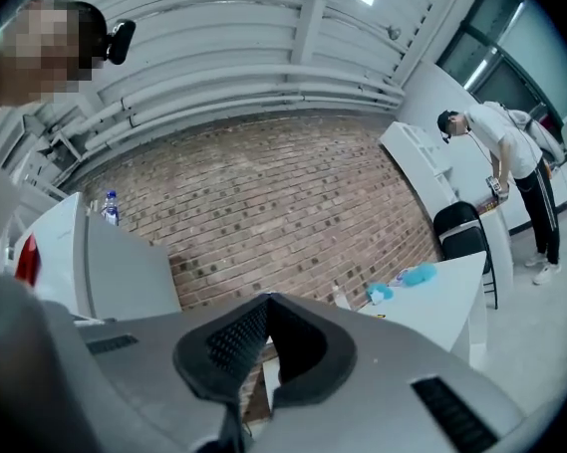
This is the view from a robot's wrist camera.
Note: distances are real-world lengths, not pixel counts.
Can you estimate how far pixel (159, 235) is from pixel (299, 243)? Roughly is fine.
=> 833 millimeters
Which is the far one, pixel (208, 96) or pixel (144, 275)?
=> pixel (208, 96)
What is the depth value of pixel (213, 294)? Roughly is fine.
=> 697 millimeters
Pixel (299, 243): more than 500 millimeters from the lens or not?
=> yes
